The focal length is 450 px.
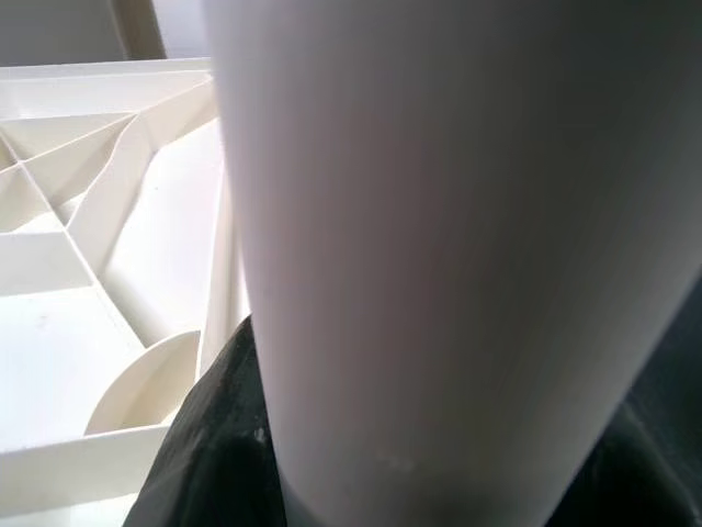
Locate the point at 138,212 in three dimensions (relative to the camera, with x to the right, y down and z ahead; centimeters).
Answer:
(-13.3, -2.8, 27.2)

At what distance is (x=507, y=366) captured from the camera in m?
0.055

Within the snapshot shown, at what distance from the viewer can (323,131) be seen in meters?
0.044

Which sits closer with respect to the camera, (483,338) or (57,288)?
(483,338)

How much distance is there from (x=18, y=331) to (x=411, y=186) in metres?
0.212

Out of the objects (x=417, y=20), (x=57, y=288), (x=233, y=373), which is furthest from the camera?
(x=57, y=288)

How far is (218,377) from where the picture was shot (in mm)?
65

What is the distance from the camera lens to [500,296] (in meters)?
0.049

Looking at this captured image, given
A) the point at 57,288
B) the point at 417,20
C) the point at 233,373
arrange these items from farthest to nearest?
1. the point at 57,288
2. the point at 233,373
3. the point at 417,20

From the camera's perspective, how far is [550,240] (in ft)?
0.151

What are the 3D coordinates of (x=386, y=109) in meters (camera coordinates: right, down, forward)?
(0.003, -0.014, 0.041)

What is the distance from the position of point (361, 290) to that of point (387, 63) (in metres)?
0.024

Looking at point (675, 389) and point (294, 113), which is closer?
point (294, 113)

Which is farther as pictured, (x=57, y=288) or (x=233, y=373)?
(x=57, y=288)

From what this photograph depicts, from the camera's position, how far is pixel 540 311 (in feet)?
0.167

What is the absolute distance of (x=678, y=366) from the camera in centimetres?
7.2

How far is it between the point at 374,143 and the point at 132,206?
0.275 meters

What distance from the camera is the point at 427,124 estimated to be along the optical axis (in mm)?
41

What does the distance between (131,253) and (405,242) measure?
22.7 cm

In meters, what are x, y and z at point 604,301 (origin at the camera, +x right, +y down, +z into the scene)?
(0.030, 0.005, 0.052)

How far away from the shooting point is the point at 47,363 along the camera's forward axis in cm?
17.3

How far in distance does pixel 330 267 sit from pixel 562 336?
0.029 m
